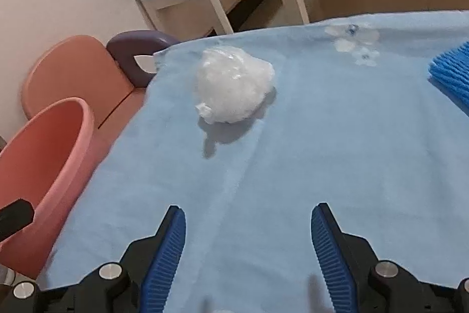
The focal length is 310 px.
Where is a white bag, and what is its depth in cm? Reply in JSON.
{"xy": [233, 85], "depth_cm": 21.8}
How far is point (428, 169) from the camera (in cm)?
16.2
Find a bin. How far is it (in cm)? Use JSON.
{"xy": [42, 155], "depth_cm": 37.1}
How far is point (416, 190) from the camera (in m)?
0.157
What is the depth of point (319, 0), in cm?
143.6
